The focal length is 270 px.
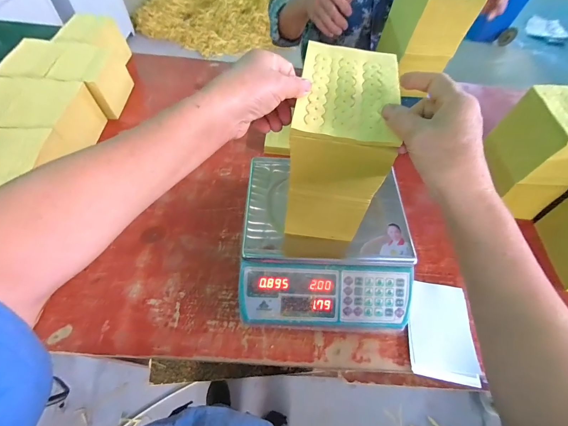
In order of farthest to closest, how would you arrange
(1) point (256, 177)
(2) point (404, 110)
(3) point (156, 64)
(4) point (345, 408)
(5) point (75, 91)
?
(4) point (345, 408) > (3) point (156, 64) > (5) point (75, 91) > (1) point (256, 177) > (2) point (404, 110)

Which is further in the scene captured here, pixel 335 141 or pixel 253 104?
pixel 335 141

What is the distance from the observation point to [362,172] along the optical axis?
0.333 meters

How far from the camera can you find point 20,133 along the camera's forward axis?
55.6 cm

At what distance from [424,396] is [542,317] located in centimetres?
130.0

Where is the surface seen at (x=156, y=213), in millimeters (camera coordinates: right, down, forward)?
(-272, 0, 582)

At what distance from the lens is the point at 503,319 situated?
0.242 m

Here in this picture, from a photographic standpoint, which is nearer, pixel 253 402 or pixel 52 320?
pixel 52 320

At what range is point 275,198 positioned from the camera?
511 mm

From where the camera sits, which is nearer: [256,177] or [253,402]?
[256,177]

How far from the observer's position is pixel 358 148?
292 mm

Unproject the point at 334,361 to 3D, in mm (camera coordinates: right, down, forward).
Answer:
(86, 253, 466)

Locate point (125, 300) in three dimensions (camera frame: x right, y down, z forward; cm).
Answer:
(-28.9, 15.8, 49.6)

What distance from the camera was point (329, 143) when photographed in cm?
29.6

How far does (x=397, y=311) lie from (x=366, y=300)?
0.188ft

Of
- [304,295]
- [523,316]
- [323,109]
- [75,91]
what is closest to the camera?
[523,316]

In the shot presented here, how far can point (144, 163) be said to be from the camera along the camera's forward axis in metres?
0.221

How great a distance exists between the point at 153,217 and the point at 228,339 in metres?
0.295

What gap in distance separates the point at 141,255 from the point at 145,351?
17.7 centimetres

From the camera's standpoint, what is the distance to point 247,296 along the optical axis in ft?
1.504

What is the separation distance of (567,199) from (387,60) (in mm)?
524

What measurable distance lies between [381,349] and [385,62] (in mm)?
452

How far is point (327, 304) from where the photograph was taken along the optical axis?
0.468m
